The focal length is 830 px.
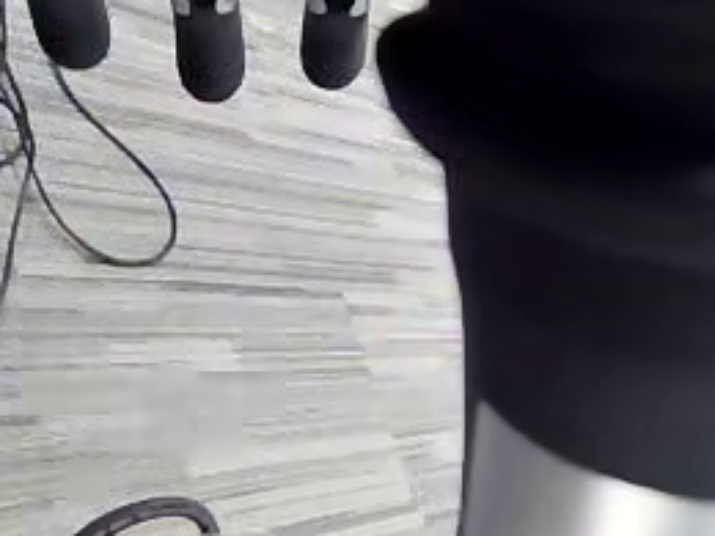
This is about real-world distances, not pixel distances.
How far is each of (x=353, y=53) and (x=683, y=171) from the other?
13.0 cm

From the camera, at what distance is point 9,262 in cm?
80.7

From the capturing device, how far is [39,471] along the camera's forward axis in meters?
0.73

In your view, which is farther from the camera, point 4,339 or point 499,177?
point 4,339

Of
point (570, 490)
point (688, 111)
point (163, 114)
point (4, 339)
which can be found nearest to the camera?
point (688, 111)

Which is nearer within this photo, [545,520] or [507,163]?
[507,163]

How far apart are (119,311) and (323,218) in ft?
1.32

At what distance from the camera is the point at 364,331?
1.14 m

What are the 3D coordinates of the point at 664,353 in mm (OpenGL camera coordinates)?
(24, -6, -68)

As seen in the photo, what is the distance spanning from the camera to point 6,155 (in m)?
0.86

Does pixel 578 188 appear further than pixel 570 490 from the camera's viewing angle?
No

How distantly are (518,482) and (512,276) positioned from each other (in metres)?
0.02

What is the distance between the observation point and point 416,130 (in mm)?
64

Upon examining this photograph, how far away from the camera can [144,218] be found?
0.96m

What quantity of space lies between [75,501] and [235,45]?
0.66 meters

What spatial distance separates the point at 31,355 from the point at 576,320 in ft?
2.57

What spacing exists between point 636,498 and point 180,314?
0.88m

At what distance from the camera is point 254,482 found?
0.89m

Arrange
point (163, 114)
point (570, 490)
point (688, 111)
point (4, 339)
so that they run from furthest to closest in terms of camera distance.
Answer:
point (163, 114) > point (4, 339) > point (570, 490) > point (688, 111)

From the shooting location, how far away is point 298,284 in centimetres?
108.7

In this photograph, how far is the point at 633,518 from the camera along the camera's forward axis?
0.08 metres

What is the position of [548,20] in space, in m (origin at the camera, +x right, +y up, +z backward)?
(0.012, 0.016, -0.052)

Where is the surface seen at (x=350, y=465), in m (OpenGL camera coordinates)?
(-0.007, -0.228, -1.001)
